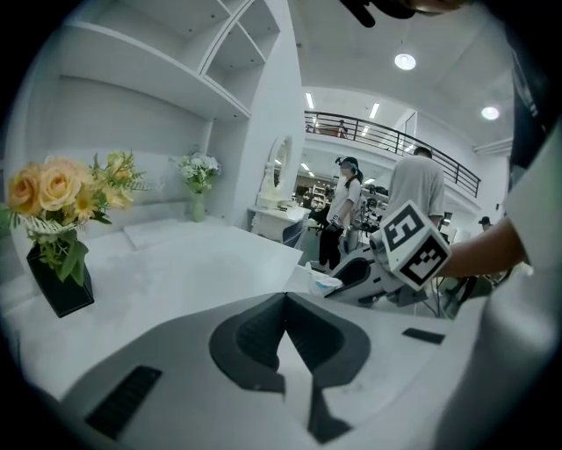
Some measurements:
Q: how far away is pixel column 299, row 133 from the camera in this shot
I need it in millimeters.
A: around 1833 millimeters
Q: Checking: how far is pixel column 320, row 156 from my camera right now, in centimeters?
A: around 386.5 centimeters
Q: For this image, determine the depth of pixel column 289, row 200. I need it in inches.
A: around 72.4 inches
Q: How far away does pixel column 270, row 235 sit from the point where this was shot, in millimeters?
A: around 1199 millimeters
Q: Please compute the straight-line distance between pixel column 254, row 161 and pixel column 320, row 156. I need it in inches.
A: around 141.6 inches
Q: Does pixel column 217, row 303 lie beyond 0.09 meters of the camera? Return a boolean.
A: true
